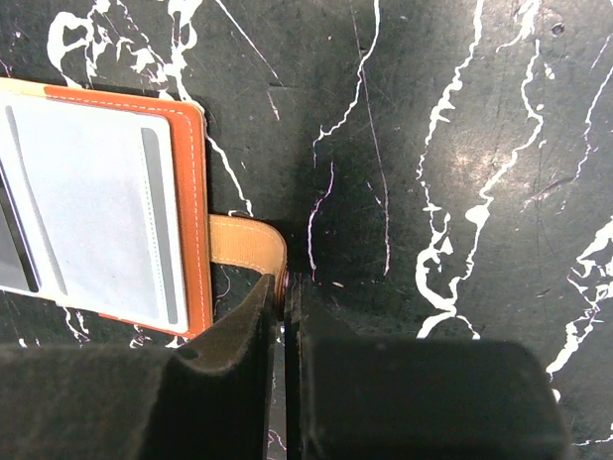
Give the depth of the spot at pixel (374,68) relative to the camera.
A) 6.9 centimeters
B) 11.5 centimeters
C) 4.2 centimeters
B)
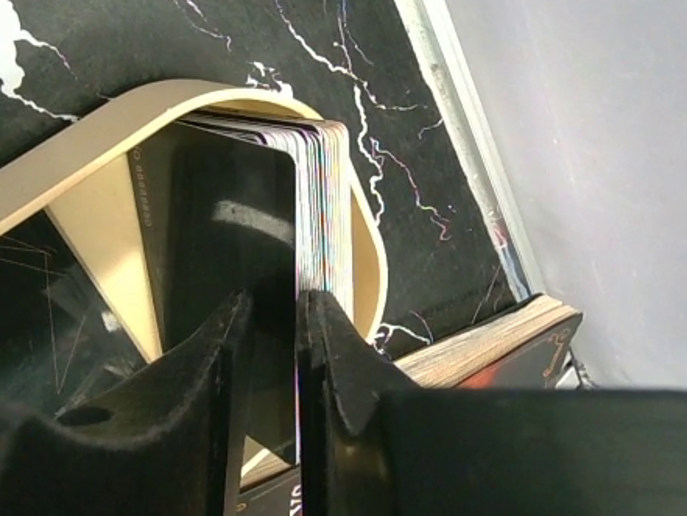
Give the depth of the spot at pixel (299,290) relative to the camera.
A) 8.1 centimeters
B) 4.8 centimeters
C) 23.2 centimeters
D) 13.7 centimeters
D)
